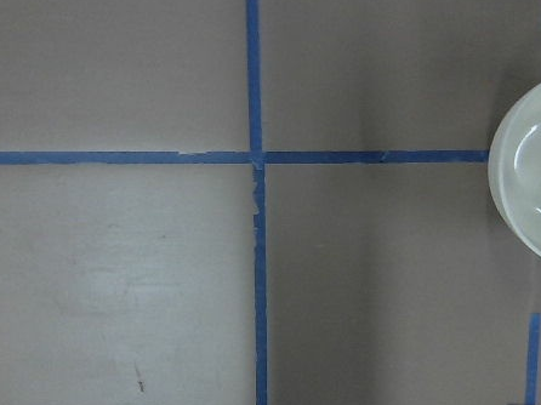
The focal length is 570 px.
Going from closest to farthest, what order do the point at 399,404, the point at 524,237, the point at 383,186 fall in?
the point at 524,237, the point at 383,186, the point at 399,404

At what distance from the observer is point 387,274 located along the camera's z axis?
483mm

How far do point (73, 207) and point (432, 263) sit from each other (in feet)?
0.993

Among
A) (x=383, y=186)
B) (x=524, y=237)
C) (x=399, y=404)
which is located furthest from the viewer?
(x=399, y=404)

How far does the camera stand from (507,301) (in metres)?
0.491

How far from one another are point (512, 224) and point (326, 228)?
0.145 meters

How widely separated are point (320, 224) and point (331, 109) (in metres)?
0.095

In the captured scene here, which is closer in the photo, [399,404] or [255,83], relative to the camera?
[255,83]

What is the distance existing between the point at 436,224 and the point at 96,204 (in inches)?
11.10

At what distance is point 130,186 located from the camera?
18.24 inches

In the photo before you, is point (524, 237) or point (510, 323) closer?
point (524, 237)

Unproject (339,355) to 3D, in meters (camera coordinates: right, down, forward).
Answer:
(0.060, 0.135, 0.495)

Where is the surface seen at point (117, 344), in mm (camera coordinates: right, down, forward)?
(-131, 122, 488)

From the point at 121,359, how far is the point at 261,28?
30.0 centimetres

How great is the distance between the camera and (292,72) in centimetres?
44.9

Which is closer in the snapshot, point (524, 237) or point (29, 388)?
point (524, 237)

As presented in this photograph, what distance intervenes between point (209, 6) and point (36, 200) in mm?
206

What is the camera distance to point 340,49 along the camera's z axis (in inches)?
17.59

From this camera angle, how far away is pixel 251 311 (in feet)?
1.595

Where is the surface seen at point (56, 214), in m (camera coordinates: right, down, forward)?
(-0.173, 0.009, 0.466)

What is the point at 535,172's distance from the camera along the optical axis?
469mm

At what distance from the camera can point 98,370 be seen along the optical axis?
0.492 m

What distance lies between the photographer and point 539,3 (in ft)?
1.452
